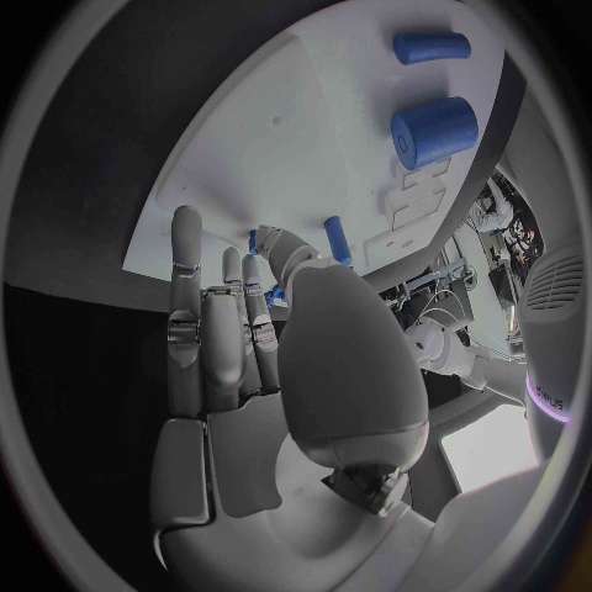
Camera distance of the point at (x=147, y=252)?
127 millimetres
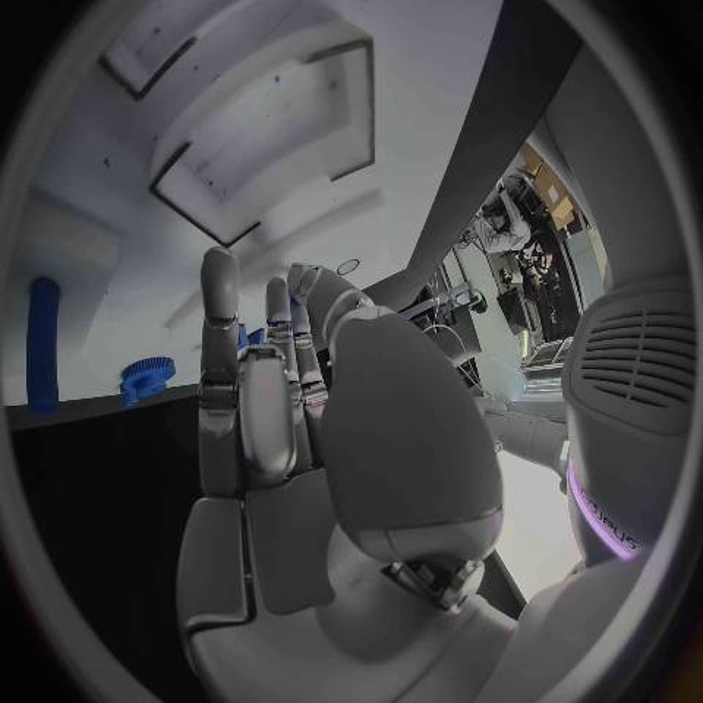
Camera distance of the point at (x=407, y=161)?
91 millimetres
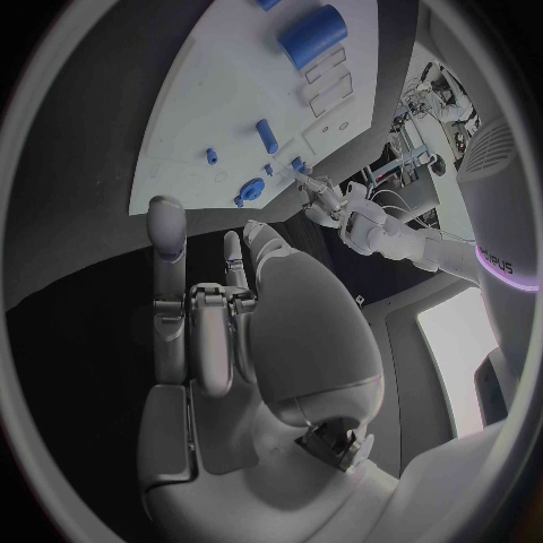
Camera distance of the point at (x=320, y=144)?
281 millimetres
